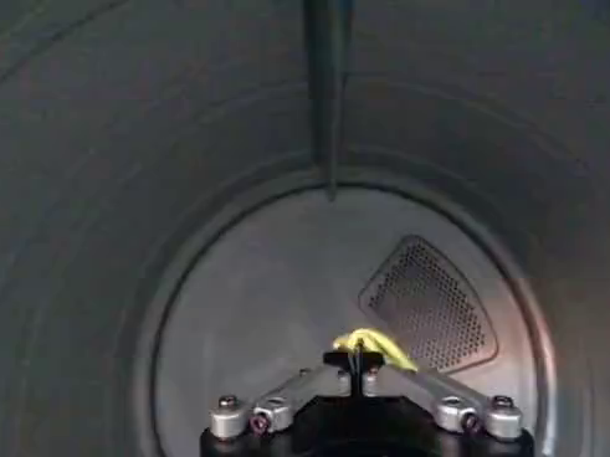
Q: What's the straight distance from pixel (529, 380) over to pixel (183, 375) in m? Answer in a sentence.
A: I get 0.546 m.
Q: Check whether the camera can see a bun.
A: no
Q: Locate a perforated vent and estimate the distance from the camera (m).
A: (427, 304), 0.667 m
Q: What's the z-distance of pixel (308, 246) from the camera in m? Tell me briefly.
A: Estimated at 0.685 m.
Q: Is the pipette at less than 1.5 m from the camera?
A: No pipette in view, so I can't say.
